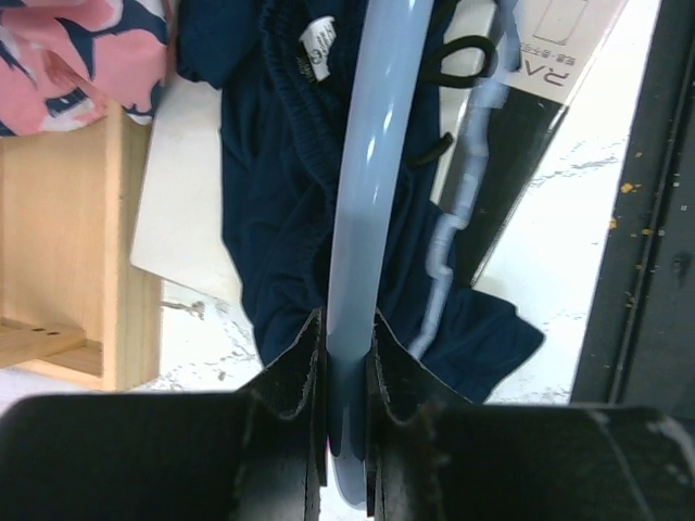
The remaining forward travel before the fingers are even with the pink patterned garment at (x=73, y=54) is 8.4 inches.
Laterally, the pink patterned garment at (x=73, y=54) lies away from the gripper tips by 7.5 inches left.
